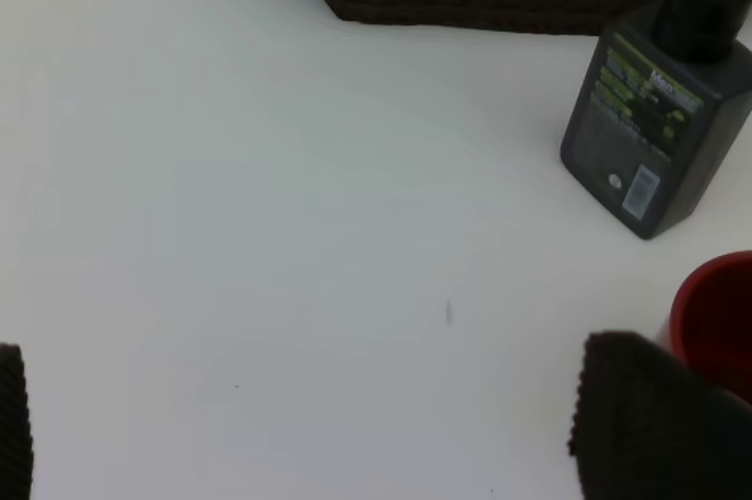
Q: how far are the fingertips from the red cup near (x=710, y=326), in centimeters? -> 28.2
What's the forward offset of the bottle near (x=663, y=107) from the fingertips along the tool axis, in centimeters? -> 25.5
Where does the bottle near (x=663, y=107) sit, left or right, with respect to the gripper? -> right
